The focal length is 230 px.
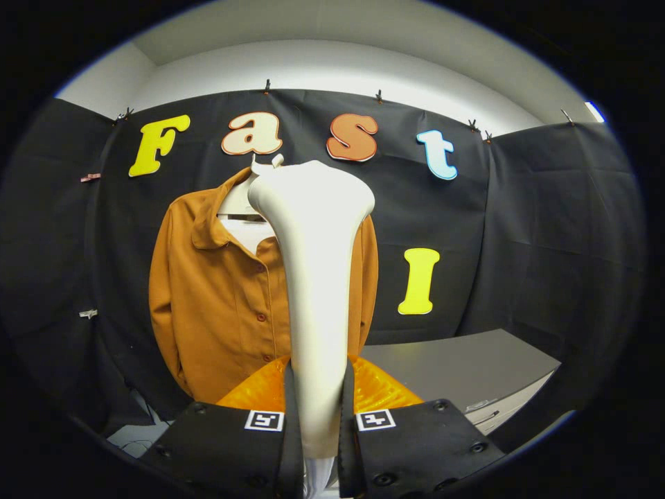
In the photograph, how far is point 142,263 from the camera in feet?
2.081

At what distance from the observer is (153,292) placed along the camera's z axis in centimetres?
31.8

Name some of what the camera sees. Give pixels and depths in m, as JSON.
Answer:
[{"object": "shirt", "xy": [219, 312], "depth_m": 0.346}]

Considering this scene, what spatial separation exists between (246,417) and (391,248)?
0.825 meters

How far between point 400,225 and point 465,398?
0.701 meters

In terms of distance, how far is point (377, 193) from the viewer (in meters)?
0.819

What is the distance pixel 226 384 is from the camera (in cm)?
33.7

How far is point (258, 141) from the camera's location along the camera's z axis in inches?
28.60

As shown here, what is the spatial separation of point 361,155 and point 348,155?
0.049 meters

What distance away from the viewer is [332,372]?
105 millimetres

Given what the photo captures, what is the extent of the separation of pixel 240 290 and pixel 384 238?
1.982ft

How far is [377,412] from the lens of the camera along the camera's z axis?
6.4 centimetres

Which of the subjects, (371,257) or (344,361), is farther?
(371,257)

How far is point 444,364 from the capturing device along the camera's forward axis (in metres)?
0.402

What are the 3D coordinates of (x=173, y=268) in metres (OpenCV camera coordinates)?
(-0.279, 0.035, 0.327)

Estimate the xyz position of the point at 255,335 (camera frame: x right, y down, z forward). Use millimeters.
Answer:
(-133, 172, 354)

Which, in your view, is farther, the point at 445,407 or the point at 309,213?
the point at 309,213

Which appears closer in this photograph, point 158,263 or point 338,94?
point 158,263
